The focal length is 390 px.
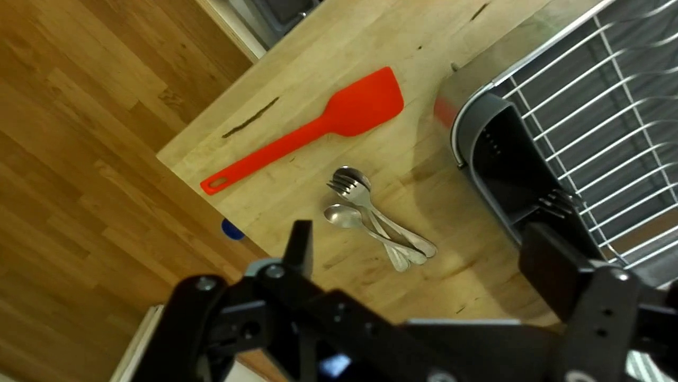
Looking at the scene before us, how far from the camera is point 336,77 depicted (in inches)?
16.44

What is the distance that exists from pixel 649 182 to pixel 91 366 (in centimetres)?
237.7

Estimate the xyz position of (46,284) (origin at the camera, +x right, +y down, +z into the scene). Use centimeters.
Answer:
(-129.2, 40.2, 170.5)

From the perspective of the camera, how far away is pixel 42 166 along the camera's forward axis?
144.2cm

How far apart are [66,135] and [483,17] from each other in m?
1.497

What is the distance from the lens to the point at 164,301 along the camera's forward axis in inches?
68.92

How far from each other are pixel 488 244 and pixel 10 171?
5.622 ft

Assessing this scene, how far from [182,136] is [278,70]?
0.448ft

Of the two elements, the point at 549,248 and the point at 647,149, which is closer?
the point at 549,248

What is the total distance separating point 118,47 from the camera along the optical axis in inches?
49.08

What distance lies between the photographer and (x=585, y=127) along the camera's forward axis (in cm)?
40.9

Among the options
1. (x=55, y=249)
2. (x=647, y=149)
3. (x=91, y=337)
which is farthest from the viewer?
(x=91, y=337)

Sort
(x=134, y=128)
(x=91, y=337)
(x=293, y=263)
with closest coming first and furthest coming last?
(x=293, y=263) → (x=134, y=128) → (x=91, y=337)

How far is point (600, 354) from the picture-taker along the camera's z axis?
7.6 centimetres

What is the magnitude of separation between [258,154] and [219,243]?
1249 millimetres

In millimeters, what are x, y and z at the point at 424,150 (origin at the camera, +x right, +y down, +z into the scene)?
(98, -50, 463)

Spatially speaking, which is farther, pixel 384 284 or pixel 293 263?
pixel 384 284

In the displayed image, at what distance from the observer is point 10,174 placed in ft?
4.783

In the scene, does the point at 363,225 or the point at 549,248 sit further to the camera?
the point at 363,225

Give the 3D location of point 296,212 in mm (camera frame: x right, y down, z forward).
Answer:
(-59, 25, 499)

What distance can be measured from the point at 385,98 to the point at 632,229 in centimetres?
34.2

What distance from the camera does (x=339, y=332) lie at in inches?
3.28

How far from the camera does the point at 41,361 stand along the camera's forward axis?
1.933m
